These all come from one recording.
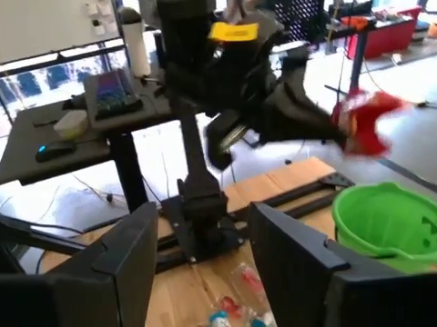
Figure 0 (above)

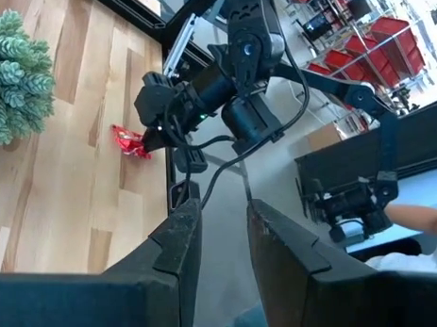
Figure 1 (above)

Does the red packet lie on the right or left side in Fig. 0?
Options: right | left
right
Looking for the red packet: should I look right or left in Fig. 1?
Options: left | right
left
